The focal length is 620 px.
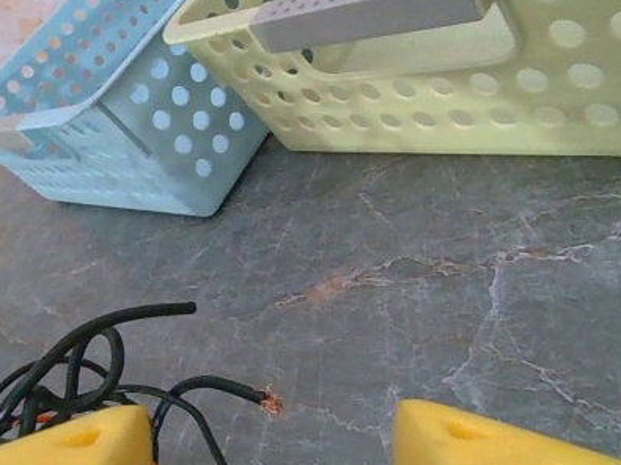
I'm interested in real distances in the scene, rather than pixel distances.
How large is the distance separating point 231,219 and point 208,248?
0.018m

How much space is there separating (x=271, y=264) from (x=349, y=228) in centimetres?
3.6

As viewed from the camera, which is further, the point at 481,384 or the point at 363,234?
the point at 363,234

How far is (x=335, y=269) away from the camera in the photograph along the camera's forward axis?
0.746 ft

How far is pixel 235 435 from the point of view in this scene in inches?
8.04

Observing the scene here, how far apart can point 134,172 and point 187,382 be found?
0.108 m

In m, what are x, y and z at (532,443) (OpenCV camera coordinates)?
(0.027, 0.026, 0.078)

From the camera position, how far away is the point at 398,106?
215 millimetres

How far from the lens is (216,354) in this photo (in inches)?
9.19

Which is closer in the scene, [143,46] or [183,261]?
[143,46]

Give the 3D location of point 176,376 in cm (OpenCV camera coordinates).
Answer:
(-5.2, 5.5, 23.8)

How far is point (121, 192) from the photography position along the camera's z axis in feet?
1.042

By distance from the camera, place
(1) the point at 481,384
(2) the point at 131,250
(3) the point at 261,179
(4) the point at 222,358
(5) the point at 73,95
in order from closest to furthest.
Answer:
(1) the point at 481,384, (4) the point at 222,358, (3) the point at 261,179, (2) the point at 131,250, (5) the point at 73,95

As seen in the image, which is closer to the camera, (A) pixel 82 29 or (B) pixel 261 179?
(B) pixel 261 179

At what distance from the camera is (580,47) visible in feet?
0.510

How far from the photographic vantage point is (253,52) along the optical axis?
0.225m

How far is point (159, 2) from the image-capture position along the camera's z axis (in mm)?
468

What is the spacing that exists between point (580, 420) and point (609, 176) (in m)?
0.077

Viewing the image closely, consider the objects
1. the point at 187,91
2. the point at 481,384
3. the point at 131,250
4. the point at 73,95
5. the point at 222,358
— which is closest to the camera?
the point at 481,384

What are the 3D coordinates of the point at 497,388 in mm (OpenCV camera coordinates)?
(49, 41, 167)

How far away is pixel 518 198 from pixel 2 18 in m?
0.648

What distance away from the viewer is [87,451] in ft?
0.248

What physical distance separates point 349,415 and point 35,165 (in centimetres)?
25.4
